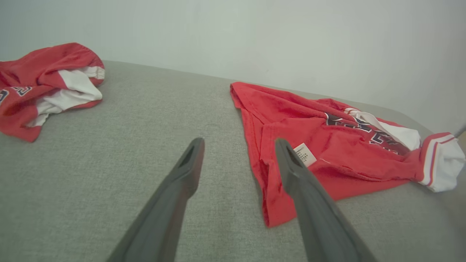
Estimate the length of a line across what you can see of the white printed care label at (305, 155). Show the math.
True size: about 2.9 cm
Edge pixels: (298, 145), (311, 164)
Apparent size = sqrt((311 - 298)^2 + (164 - 145)^2) = 23 px
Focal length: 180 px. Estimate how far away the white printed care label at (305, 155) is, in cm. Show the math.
Distance from the camera = focal length * true size / apparent size = 180 * 2.9 / 23 = 22.7 cm
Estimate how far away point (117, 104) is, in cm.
25.9
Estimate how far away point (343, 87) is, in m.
0.71
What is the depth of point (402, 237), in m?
0.20
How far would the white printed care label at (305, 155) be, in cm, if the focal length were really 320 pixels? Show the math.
Distance from the camera = focal length * true size / apparent size = 320 * 2.9 / 23 = 40.3 cm
